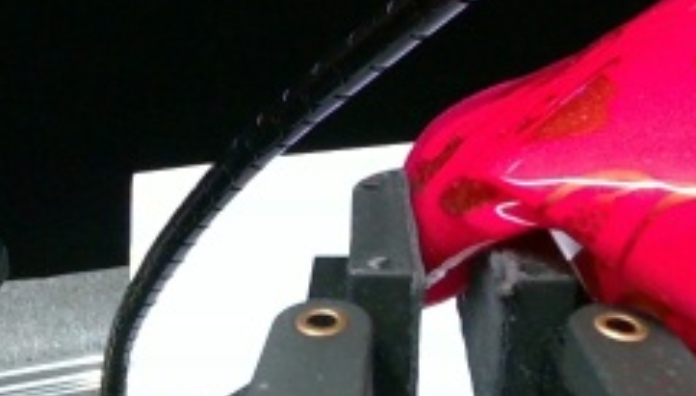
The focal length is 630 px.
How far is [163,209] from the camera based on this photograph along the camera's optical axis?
1.314 feet

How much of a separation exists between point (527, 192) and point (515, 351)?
0.021 meters

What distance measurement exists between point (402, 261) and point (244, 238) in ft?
0.982

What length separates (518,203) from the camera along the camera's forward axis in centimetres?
8.4

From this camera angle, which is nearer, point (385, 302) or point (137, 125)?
point (385, 302)

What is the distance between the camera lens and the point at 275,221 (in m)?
0.388

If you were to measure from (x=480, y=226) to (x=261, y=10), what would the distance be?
808 millimetres

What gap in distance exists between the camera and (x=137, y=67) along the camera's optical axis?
88.2 cm

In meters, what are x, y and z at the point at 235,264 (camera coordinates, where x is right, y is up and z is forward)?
(-0.061, -0.036, 0.349)

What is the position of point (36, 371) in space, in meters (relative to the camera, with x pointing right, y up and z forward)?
(-0.595, -0.330, 1.230)

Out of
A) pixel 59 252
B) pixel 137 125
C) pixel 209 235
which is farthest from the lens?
pixel 59 252

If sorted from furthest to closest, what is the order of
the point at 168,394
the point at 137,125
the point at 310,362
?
the point at 137,125 → the point at 168,394 → the point at 310,362

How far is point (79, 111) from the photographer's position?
3.007ft

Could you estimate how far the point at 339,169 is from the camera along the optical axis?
0.448 metres

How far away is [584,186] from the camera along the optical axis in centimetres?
7.9

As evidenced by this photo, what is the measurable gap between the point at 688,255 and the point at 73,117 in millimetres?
964

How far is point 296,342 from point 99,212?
1.043m

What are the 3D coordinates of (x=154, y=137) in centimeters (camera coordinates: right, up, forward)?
(-28.9, 9.2, 95.1)

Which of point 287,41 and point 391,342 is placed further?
point 287,41

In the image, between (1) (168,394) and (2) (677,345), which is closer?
(2) (677,345)

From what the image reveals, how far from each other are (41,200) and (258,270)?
793 mm

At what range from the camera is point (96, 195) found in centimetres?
101.1

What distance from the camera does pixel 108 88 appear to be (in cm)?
90.0
